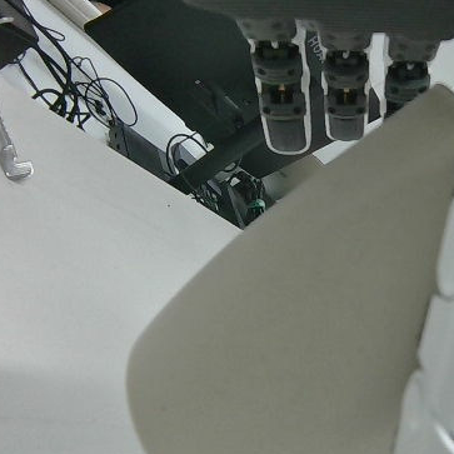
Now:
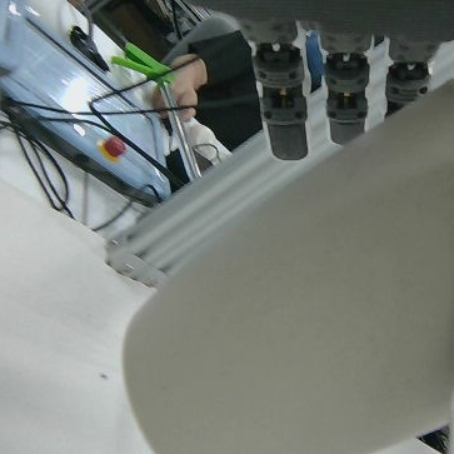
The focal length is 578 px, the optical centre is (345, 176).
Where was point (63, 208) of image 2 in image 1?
out of view
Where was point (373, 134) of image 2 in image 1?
moved
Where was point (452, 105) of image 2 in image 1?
moved
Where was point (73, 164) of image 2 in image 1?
out of view
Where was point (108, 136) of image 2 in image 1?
out of view
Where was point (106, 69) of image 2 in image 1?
out of view
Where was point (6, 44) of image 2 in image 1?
out of view
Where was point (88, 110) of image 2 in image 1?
out of view
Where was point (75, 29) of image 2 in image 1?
out of view
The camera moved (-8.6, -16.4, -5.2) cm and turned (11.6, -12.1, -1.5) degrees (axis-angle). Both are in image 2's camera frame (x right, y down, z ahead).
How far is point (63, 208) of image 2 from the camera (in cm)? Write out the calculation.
Same point in image 1: out of view, so can't triangulate
Depth by eye ≈ 66.8 cm
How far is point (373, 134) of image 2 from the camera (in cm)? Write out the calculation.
Same point in image 1: it moved, so can't triangulate
Depth by eye ≈ 11.9 cm
